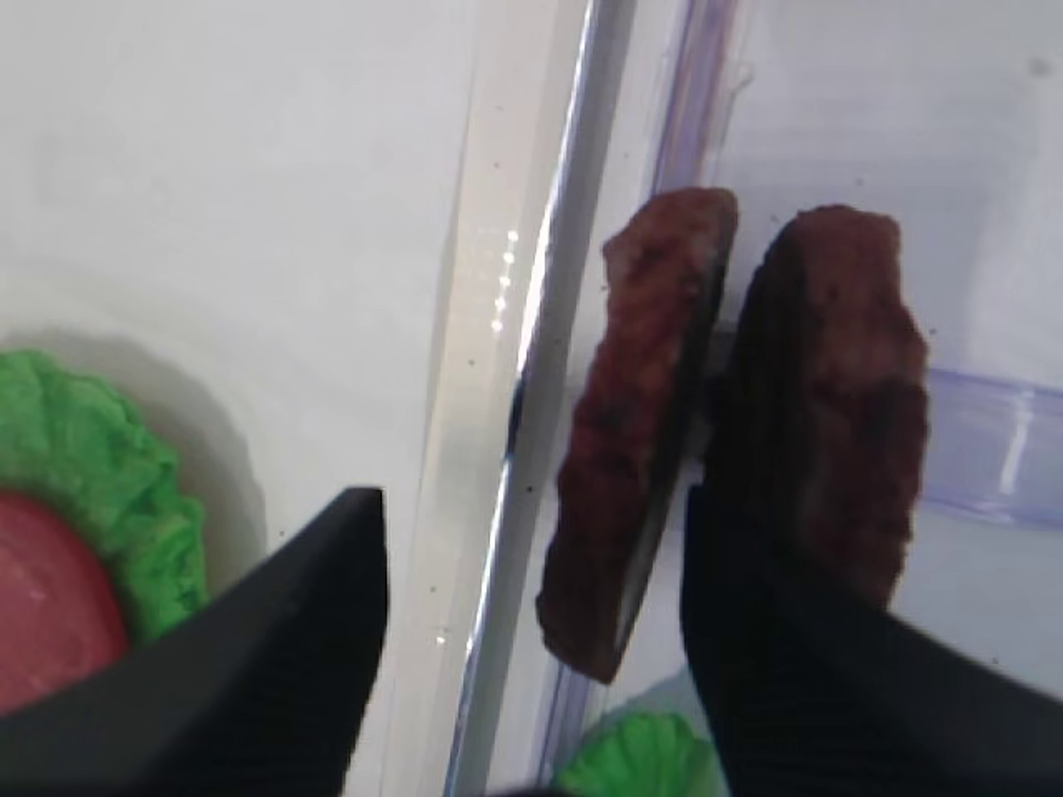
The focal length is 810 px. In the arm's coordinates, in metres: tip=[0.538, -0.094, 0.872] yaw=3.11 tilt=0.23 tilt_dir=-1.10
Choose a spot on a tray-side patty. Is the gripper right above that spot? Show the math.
Tray-side patty: at (641, 432)
Spot straight below the gripper: (533, 539)
Gap right in the picture ≈ 0.015 m
Gap up in the picture ≈ 0.018 m
Picture right, in the arm's axes = (cos(yaw), sin(yaw)) = (cos(3.11), sin(3.11)) = (-1.000, 0.032)
Picture up, in the arm's axes = (-sin(yaw), cos(yaw)) = (-0.032, -1.000)
Move = gap right × picture right + gap up × picture up = 0.015 × (-1.000, 0.032) + 0.018 × (-0.032, -1.000) = (-0.016, -0.018) m
New position = tip + move = (0.538, -0.094) + (-0.016, -0.018) = (0.522, -0.112) m
Distance to move = √((-0.016)² + (-0.018)²) = 0.024 m
Lined up (within 0.02 m)? 0.024 ≥ 0.02, so no
